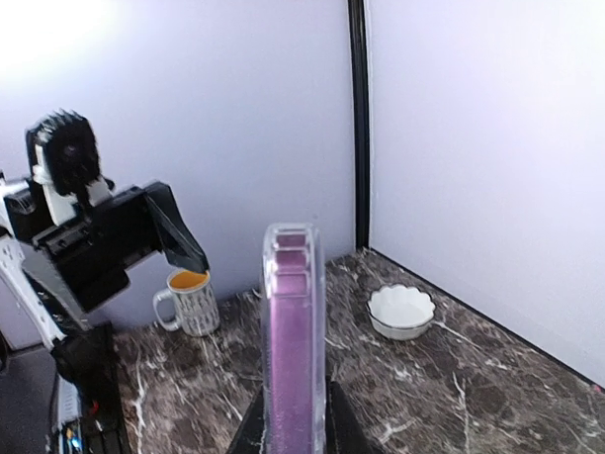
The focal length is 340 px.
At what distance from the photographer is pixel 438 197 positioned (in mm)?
726

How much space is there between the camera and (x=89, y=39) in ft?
1.561

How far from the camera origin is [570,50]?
0.373m

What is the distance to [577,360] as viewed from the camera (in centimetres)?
47.1

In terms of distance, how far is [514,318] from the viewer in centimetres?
60.4

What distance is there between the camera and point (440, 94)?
2.100 ft

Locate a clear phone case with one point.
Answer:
(292, 241)

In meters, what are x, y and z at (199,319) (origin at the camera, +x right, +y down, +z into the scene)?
(-0.204, 0.184, 0.634)

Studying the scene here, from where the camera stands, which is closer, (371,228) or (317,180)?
(317,180)

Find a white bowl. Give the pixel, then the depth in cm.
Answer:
[401,311], 67.3 cm

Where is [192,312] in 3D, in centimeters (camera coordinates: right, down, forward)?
(-21.4, 16.6, 62.2)

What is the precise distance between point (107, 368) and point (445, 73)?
2.960 ft

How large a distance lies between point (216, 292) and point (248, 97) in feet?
1.529

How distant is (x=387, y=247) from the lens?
3.072 ft

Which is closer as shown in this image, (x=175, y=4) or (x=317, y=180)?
(x=175, y=4)

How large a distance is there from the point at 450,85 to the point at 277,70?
1.233 feet

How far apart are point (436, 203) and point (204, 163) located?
0.524 metres

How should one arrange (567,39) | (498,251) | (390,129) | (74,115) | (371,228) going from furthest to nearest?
(371,228)
(390,129)
(498,251)
(567,39)
(74,115)

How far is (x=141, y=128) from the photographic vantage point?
0.594m
